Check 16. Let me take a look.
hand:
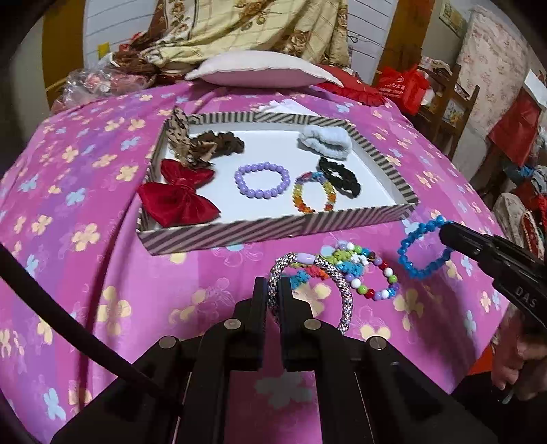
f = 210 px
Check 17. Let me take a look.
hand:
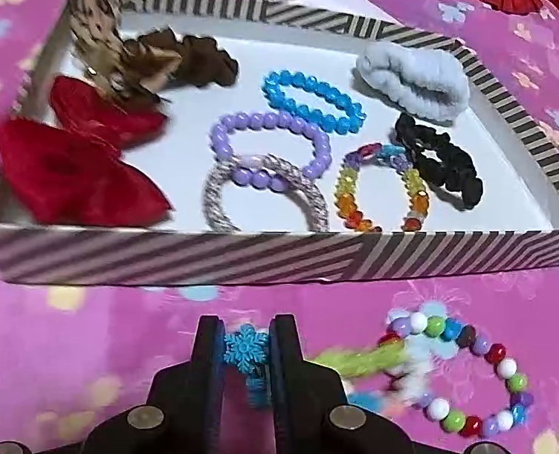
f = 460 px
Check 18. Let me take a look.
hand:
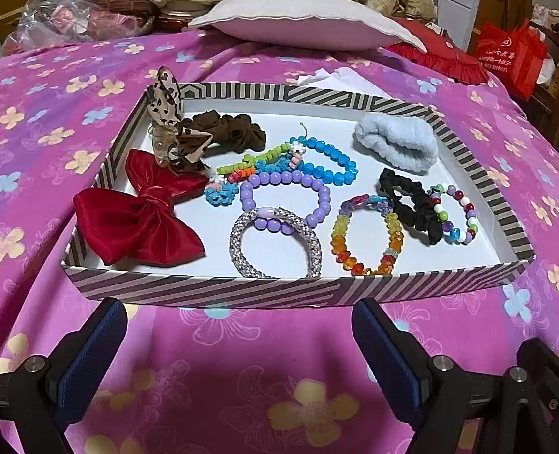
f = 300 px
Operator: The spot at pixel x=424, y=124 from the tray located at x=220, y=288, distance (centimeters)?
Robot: Roughly 25.3 cm.
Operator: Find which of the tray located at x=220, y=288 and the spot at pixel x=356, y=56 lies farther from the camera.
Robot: That's the spot at pixel x=356, y=56.
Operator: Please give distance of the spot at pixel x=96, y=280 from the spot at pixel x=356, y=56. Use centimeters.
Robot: That's roughly 58.1 cm.
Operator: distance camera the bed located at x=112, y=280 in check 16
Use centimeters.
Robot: That's 13.6 cm.
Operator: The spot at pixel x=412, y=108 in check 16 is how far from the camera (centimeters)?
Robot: That's 87.1 cm.
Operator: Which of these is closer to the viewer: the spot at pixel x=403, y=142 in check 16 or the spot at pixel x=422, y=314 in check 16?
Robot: The spot at pixel x=422, y=314 in check 16, it seems.
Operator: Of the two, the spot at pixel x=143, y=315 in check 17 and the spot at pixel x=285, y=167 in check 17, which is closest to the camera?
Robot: The spot at pixel x=143, y=315 in check 17, I think.
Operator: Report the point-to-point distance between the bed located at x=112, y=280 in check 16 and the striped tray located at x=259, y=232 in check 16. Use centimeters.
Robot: Just about 14.1 cm.
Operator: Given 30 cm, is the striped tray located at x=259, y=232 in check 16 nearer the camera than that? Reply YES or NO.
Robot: YES
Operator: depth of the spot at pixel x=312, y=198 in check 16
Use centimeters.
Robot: It's 25.2 cm away.
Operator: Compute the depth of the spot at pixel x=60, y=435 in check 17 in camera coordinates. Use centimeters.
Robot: Somewhere near 13.4 cm.
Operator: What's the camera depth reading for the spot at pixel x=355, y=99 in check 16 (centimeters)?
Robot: It's roughly 61.8 cm from the lens.
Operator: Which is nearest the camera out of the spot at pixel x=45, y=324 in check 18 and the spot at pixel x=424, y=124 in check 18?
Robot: The spot at pixel x=45, y=324 in check 18 is the nearer one.
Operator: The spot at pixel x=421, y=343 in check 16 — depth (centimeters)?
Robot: Maybe 15.6 cm.
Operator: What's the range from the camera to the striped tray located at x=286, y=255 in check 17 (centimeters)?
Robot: 17.9 cm or so.
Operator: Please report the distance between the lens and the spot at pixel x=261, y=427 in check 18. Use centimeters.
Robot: The depth is 12.8 cm.
